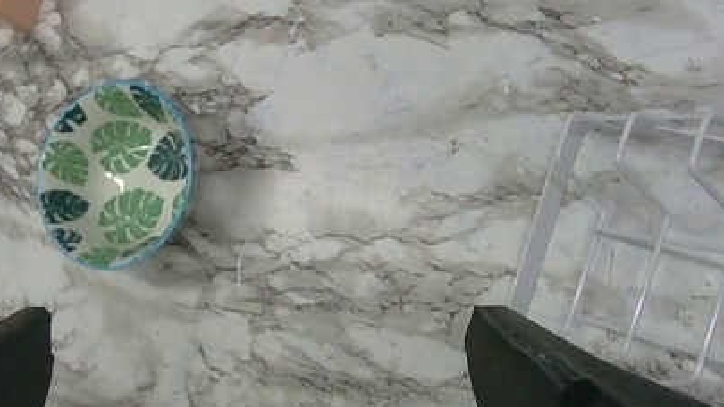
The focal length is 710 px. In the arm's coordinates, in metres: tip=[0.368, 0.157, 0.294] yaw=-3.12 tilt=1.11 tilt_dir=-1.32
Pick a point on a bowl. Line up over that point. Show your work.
Bowl: at (118, 165)
Going straight down, the gripper lands at: (476, 343)
Gap right in the picture: about -0.240 m
Gap up in the picture: about 0.128 m
Picture right, in the arm's axes = (cos(yaw), sin(yaw)) = (cos(-3.12), sin(-3.12)) = (-1.000, -0.022)
Picture up, in the arm's axes = (-sin(yaw), cos(yaw)) = (0.022, -1.000)
Move = gap right * picture right + gap up * picture up = -0.240 * (-1.000, -0.022) + 0.128 * (0.022, -1.000) = (0.243, -0.123) m
New position = tip + move = (0.368, 0.157) + (0.243, -0.123) = (0.611, 0.034) m
Distance to move = sqrt(0.243^2 + (-0.123)^2) = 0.272 m
Lined up before the move (within 0.02 m)? 0.272 >= 0.02, so no
